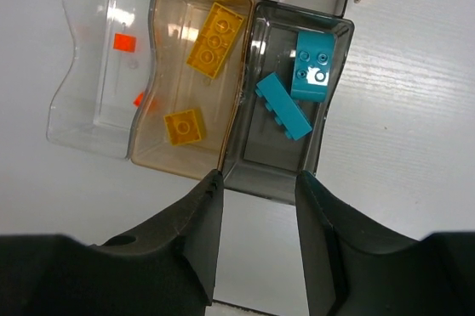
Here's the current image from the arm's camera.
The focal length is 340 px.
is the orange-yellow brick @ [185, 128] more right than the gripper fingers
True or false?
false
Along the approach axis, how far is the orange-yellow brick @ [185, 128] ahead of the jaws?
14 centimeters
